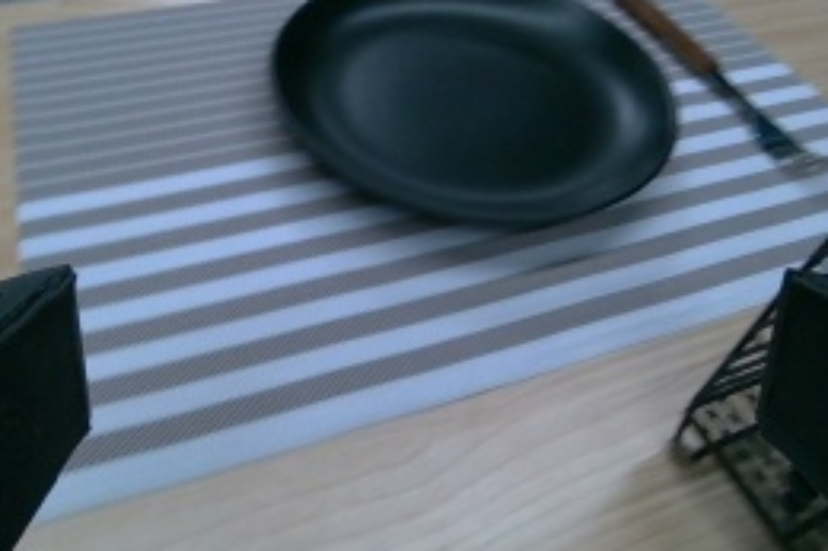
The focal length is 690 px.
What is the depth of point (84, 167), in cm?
33.6
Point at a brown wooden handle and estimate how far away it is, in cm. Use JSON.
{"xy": [635, 4], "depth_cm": 45.5}
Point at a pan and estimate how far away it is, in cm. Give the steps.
Location: (469, 97)
Endpoints: (278, 98), (670, 98)
Apparent span = 670 - 278 = 392 px
Real span ≈ 20.5 cm
Depth = focal length * real span / apparent span = 690 * 20.5 / 392 = 36.1 cm
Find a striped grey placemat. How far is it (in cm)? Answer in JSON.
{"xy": [300, 313], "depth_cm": 29.0}
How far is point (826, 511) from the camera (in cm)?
24.2
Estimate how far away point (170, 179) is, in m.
0.334
